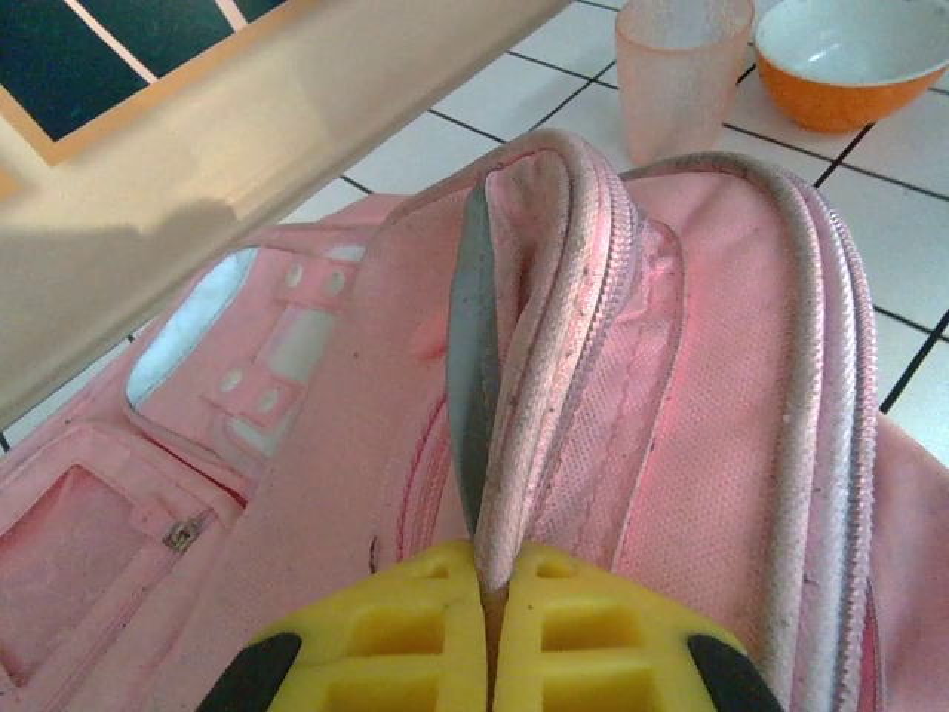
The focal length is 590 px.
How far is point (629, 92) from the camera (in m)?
0.364
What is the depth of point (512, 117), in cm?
47.4
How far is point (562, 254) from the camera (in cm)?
9.4
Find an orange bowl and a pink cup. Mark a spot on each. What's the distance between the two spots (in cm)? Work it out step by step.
Orange bowl: at (853, 52), depth ≈ 40.1 cm
Pink cup: at (679, 74), depth ≈ 33.1 cm
Gap across the image ≈ 15.4 cm
Depth gap = 40.1 - 33.1 = 7.0 cm
Straight-line distance = sqrt(gap across the image^2 + depth gap^2) = sqrt(15.4^2 + 7.0^2) = 16.9 cm
